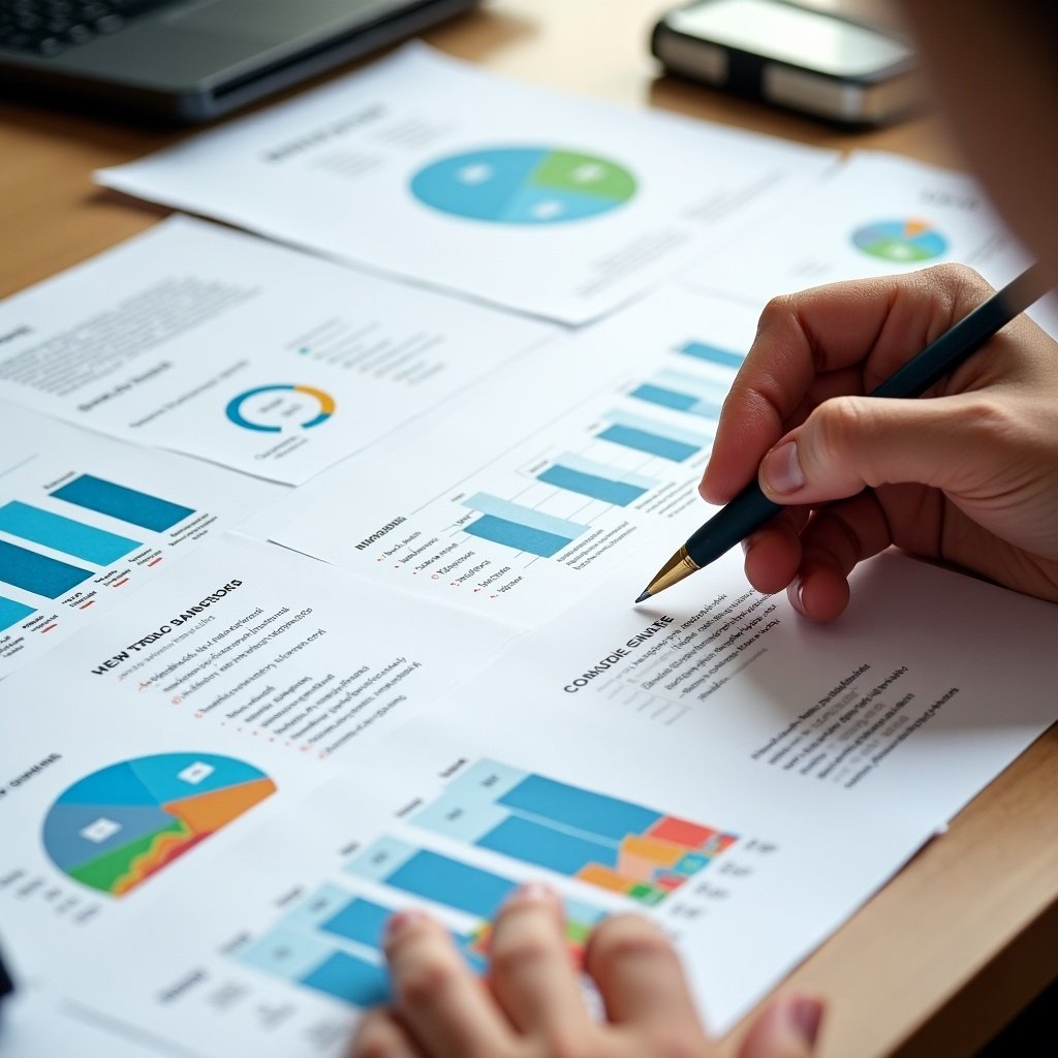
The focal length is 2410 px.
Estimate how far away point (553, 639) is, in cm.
63.6
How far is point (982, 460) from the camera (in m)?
0.624
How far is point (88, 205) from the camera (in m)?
0.885
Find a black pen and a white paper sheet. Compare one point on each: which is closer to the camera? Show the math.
Black pen: at (893, 385), depth ≈ 65.7 cm
White paper sheet: at (484, 182), depth ≈ 89.4 cm
Compare the depths: 65.7 < 89.4
Closer to the camera: black pen
